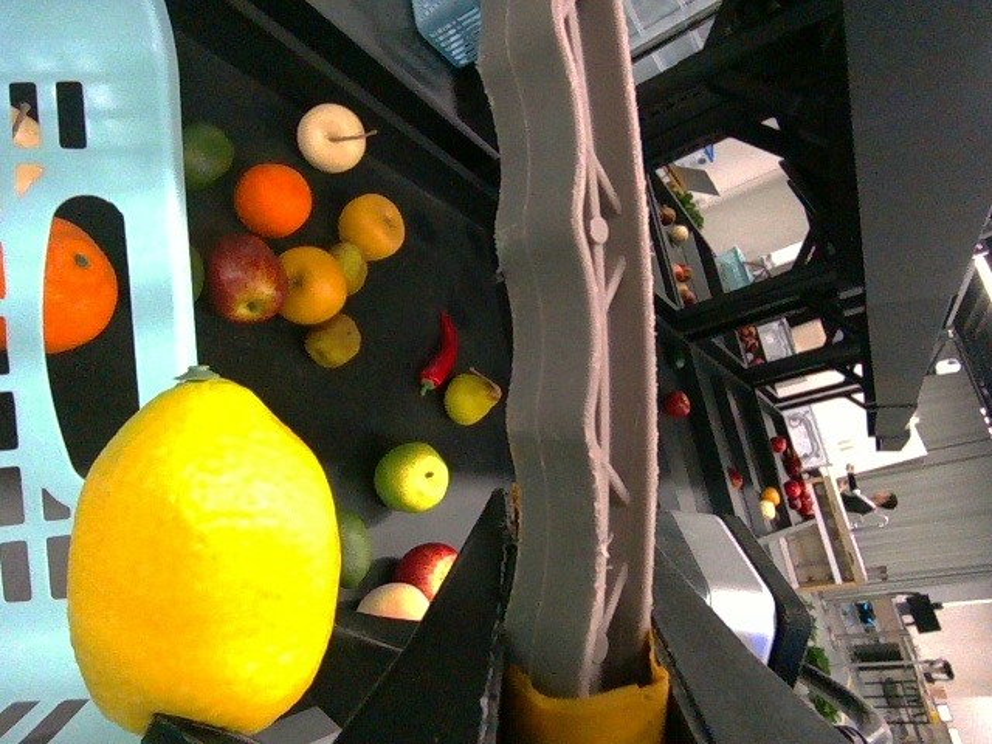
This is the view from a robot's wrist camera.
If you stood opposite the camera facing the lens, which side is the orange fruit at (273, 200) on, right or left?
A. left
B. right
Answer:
B. right
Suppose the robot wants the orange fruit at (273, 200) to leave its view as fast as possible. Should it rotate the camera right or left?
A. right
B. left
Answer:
A. right
